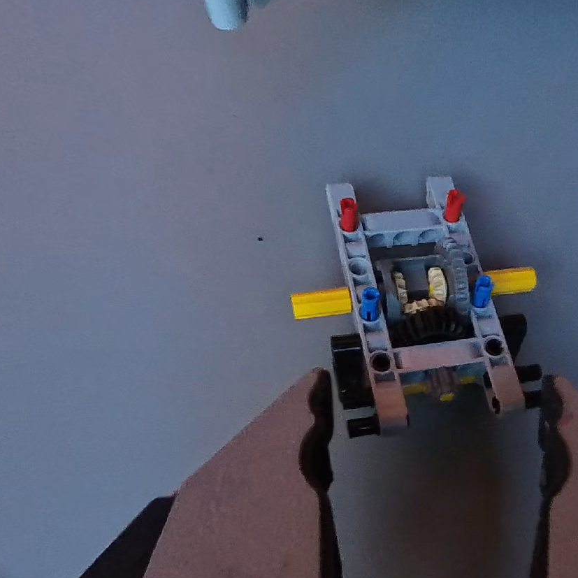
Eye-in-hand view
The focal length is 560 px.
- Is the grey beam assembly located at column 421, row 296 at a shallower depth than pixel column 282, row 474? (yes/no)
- No
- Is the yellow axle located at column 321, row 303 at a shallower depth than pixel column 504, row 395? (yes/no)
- No
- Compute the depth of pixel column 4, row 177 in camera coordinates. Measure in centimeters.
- Pixel column 4, row 177 sits about 20.8 cm away.
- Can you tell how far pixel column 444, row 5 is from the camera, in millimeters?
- 239 mm, roughly.
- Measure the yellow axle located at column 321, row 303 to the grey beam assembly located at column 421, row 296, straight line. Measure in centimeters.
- ~2.9 cm
